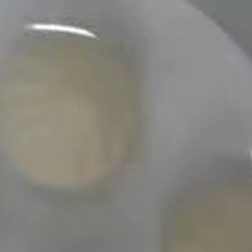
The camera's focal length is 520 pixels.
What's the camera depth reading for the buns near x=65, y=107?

29.9cm

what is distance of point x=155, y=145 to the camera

31.5cm

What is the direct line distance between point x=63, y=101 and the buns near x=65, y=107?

0.4cm

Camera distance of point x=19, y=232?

28.3cm

